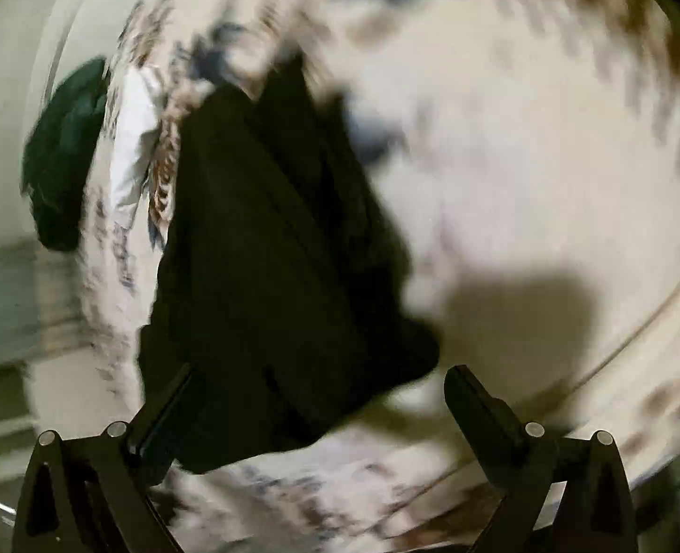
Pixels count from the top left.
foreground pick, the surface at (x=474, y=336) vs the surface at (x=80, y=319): The surface at (x=474, y=336).
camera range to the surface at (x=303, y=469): 28.0 cm.
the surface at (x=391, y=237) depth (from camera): 17.9 cm.
